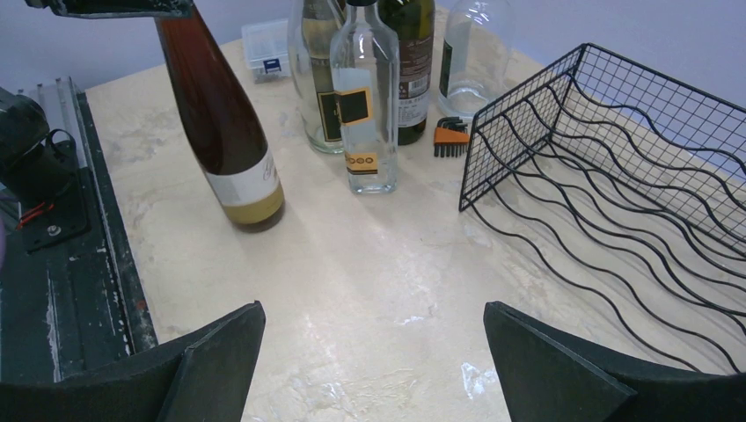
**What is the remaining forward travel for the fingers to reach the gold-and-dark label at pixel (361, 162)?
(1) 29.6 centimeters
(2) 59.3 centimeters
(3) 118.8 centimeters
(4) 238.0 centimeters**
(1) 29.6 centimeters

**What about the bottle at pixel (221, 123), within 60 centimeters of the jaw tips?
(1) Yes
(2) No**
(1) Yes

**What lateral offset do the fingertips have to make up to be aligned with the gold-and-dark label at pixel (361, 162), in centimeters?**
Left 1.6 centimeters.

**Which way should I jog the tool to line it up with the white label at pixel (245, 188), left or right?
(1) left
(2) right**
(1) left

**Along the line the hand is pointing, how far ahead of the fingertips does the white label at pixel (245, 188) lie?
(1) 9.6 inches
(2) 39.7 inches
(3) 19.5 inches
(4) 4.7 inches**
(1) 9.6 inches

